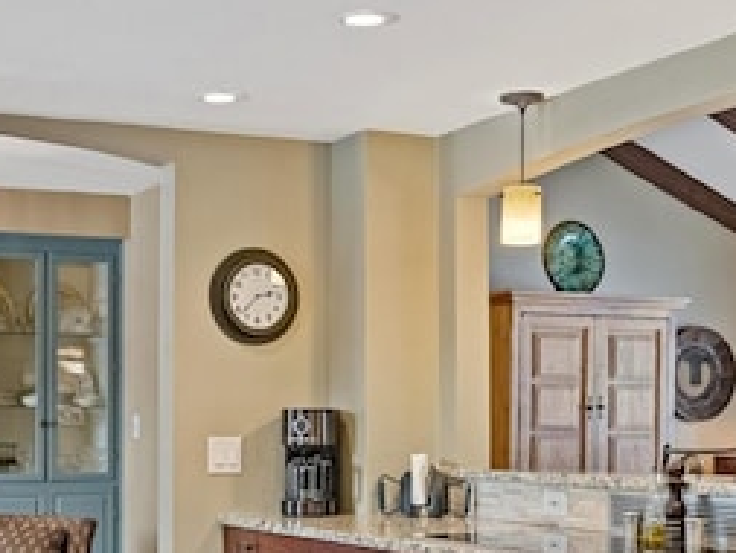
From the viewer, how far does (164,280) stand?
5328mm

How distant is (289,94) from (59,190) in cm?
345

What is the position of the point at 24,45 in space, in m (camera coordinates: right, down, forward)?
(-0.95, -0.64, 4.10)

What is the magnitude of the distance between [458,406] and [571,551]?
138 cm

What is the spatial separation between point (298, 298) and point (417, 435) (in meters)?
0.66

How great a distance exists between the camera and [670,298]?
8.89 m

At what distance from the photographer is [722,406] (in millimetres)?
9420

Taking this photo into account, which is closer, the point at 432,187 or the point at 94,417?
the point at 432,187

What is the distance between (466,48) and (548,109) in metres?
0.73

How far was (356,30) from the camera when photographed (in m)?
4.01

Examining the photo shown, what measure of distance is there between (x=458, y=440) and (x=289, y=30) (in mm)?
1821

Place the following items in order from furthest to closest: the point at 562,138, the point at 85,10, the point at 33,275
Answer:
the point at 33,275, the point at 562,138, the point at 85,10

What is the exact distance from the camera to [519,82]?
461 cm

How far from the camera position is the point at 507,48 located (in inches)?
165

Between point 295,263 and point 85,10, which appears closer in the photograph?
point 85,10

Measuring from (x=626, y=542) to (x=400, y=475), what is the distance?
1185 mm

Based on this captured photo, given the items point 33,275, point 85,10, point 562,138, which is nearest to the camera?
point 85,10

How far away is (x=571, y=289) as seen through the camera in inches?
338

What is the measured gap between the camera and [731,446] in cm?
948

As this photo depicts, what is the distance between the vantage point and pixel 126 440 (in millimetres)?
7755

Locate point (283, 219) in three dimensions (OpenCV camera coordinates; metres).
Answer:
(-0.31, -0.21, 5.42)

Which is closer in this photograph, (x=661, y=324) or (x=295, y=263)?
(x=295, y=263)

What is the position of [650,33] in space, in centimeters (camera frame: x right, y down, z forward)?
(74, -64, 406)
